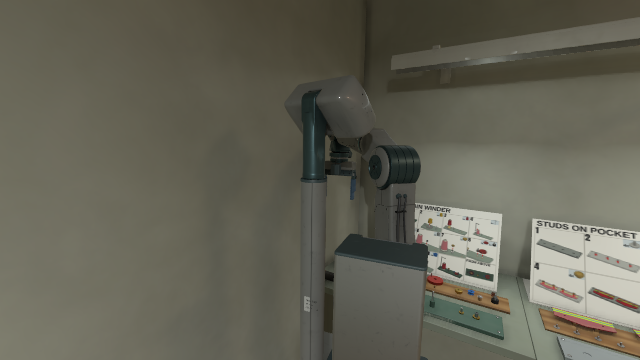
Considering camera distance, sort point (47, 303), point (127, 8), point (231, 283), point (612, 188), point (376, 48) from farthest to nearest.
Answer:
point (376, 48) > point (612, 188) > point (231, 283) > point (127, 8) > point (47, 303)

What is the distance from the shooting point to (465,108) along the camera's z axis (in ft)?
3.686

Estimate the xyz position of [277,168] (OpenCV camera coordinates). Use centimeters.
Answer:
(-13.4, -3.6, 83.3)

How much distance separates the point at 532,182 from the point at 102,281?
1.350 m

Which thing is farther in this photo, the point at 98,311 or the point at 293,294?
the point at 293,294

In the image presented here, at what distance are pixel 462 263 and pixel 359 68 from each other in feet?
3.218

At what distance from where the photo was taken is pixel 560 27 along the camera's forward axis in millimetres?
943

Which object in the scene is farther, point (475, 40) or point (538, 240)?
point (475, 40)

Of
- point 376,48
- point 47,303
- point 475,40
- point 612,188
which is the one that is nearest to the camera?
point 47,303

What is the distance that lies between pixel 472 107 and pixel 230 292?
114.2cm

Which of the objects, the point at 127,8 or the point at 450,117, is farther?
the point at 450,117

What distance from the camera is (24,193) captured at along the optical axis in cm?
37.3

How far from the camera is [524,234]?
1.066 metres

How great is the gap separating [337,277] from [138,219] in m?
0.392

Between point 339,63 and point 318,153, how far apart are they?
761 mm

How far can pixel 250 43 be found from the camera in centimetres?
69.6

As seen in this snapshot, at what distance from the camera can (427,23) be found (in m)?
1.162

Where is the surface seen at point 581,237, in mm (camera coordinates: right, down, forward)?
(910, 200, 920)

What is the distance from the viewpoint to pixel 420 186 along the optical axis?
1.256 meters

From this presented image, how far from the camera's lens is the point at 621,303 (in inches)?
32.20

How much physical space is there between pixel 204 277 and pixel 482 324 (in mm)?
796

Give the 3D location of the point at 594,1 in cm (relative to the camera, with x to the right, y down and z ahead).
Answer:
(92.7, -60.3, 89.3)

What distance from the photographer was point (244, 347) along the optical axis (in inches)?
30.59
